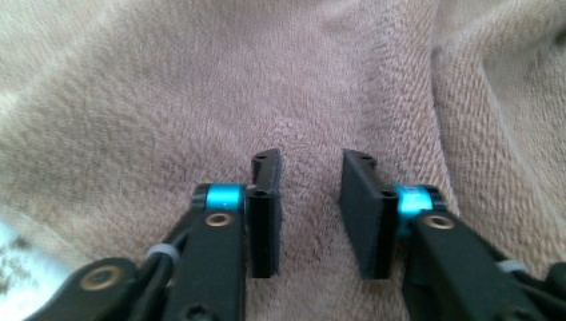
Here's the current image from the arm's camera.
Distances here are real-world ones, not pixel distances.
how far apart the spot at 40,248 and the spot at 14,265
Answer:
2.6 cm
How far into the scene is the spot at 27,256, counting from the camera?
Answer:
9.1 cm
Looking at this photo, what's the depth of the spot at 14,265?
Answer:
9.6 cm
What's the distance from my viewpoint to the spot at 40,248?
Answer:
8.2 cm
